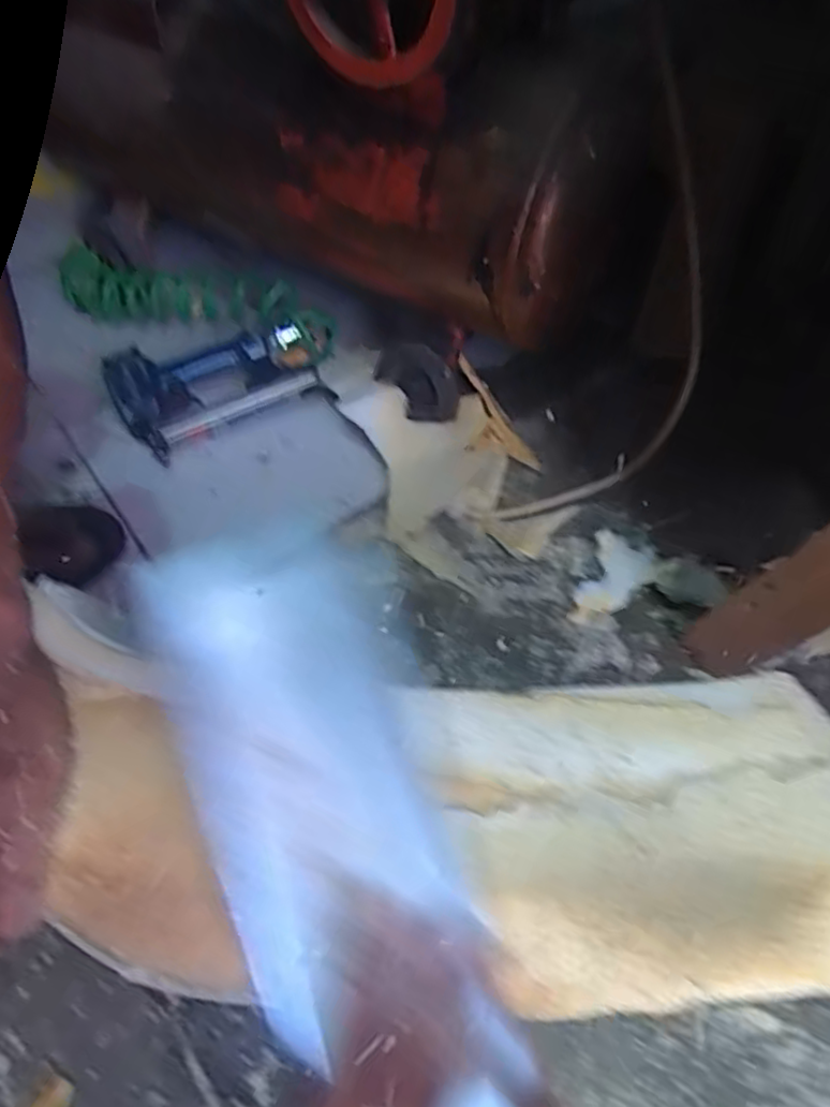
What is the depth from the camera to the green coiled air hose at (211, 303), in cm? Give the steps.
Opposite edges: (57, 271), (332, 330)
True size across the line of sight ≈ 33.6 cm
Size in the image = √((332 − 57)² + (330 − 271)²) = 281 px
Focal length ≈ 730 px
Depth = focal length × true size ÷ size in the image = 730 × 33.6 ÷ 281 = 87.3 cm
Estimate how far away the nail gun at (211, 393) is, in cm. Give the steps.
Opposite edges: (117, 414), (306, 338)
True size across the line of sight ≈ 21.9 cm
Size in the image = √((306 − 117)² + (414 − 338)²) = 204 px
Depth = focal length × true size ÷ size in the image = 730 × 21.9 ÷ 204 = 78.4 cm
